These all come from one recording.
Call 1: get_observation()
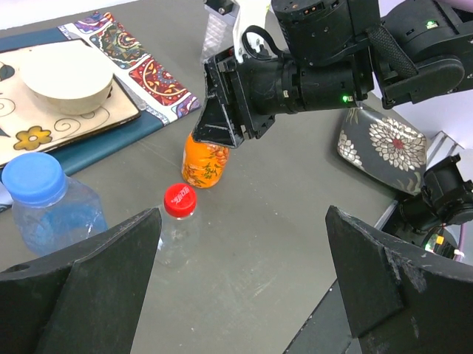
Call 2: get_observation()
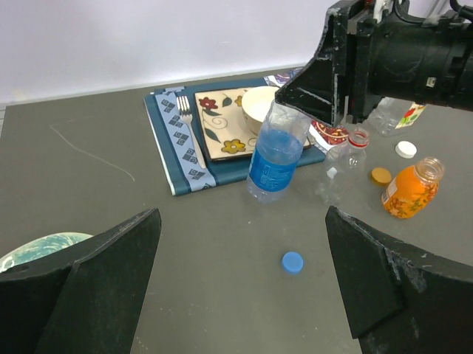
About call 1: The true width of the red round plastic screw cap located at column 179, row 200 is 2.9 cm.
